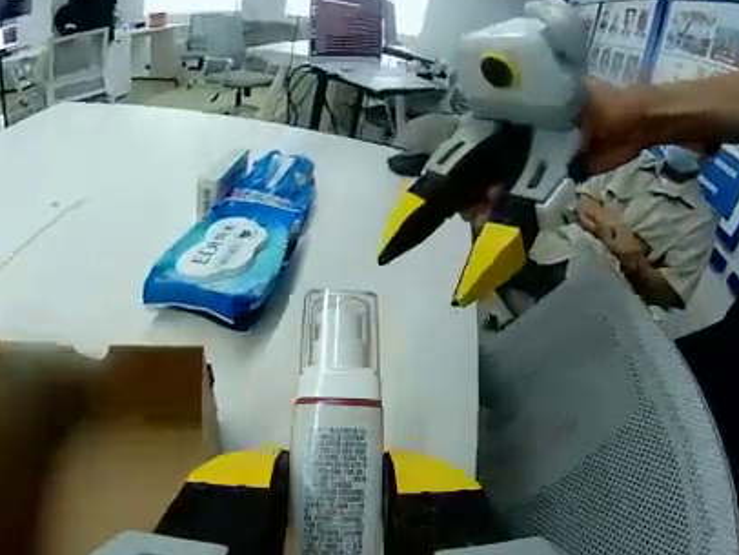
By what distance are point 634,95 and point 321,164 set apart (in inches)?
20.66

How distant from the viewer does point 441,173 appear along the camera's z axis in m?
0.236

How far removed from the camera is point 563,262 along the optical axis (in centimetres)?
96.1

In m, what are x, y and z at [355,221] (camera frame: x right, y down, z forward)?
(-0.018, -0.077, 0.522)

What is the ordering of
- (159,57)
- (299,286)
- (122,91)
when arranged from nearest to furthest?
(299,286) → (122,91) → (159,57)

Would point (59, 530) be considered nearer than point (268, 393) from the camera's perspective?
Yes

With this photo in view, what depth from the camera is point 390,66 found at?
114.3 centimetres

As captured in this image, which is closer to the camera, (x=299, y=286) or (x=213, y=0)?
(x=299, y=286)

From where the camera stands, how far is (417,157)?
70.0 cm

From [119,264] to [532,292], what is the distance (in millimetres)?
992

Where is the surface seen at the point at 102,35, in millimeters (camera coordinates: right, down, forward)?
(-1661, -1564, 1637)

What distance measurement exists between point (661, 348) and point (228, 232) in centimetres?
41.2

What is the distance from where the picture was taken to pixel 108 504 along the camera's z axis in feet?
0.595

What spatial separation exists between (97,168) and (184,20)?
4.304 meters

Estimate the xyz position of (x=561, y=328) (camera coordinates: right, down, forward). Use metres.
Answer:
(0.178, 0.047, 0.321)

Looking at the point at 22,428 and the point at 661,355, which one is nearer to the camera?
the point at 22,428

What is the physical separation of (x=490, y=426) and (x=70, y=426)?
1.188 ft

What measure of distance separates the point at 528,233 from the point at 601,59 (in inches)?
120.49

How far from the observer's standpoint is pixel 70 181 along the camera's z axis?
0.469 meters

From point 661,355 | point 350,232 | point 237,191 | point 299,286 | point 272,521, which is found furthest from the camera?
point 350,232

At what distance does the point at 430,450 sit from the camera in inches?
11.08

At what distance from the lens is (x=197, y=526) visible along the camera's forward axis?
0.060 meters

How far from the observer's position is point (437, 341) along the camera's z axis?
37.8 cm
